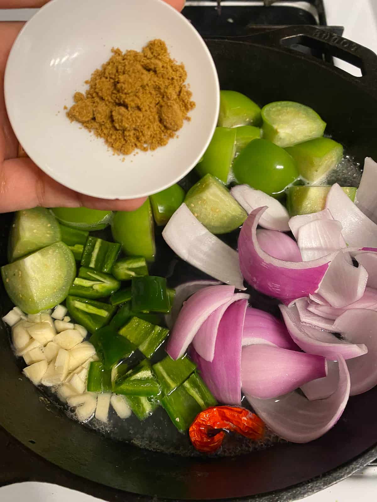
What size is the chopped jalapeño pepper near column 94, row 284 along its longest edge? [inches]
1.2 inches.
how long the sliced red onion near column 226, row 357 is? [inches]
2.3 inches.
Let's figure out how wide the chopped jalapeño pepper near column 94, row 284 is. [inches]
0.7 inches.
